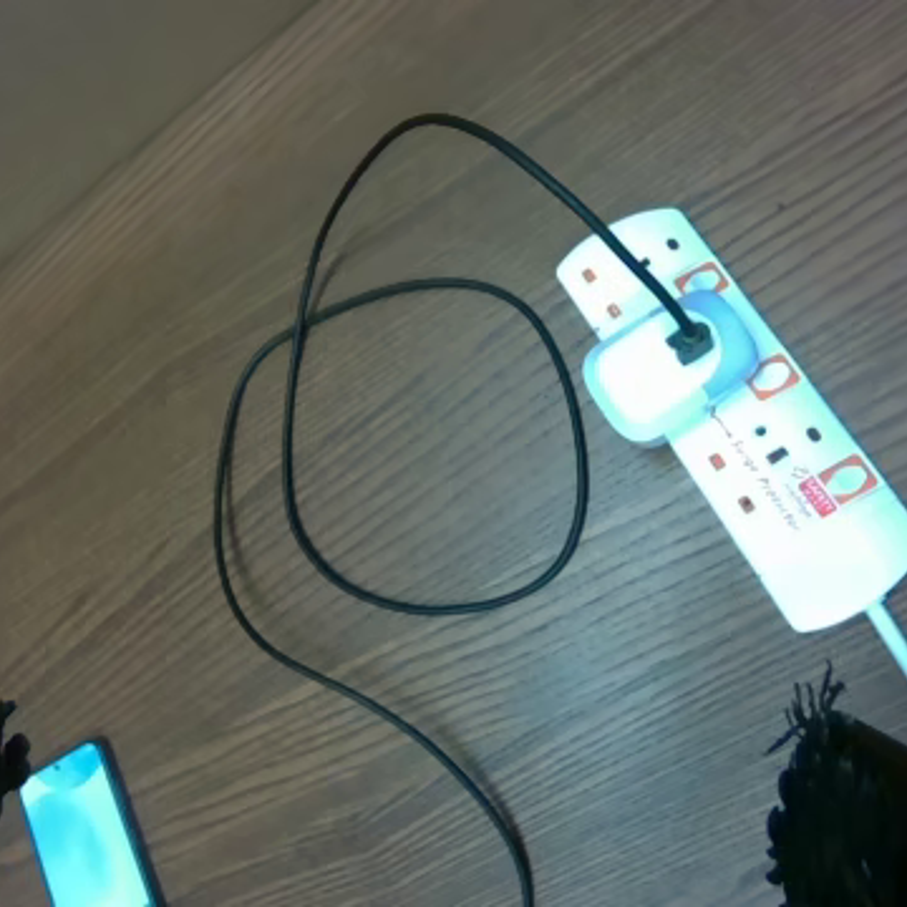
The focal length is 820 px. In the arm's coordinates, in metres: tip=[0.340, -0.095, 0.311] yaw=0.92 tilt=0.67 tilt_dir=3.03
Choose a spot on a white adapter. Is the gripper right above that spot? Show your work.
White adapter: at (641, 379)
Going straight down, the gripper lands at: (657, 611)
Error right in the picture ≈ 0.002 m
Error up in the picture ≈ 0.102 m
Picture right, in the arm's axes = (cos(yaw), sin(yaw)) = (cos(0.92), sin(0.92)) = (0.606, 0.796)
Picture up, in the arm's axes = (-sin(yaw), cos(yaw)) = (-0.796, 0.606)
Move = error right · picture right + error up · picture up = 0.002 · (0.606, 0.796) + 0.102 · (-0.796, 0.606) = (-0.080, 0.063) m
Goal = tip + move = (0.340, -0.095) + (-0.080, 0.063) = (0.260, -0.032) m
Distance to move = √((-0.080)² + 0.063²) = 0.102 m
Lined up (within 0.02 m)? 0.102 ≥ 0.02, so no
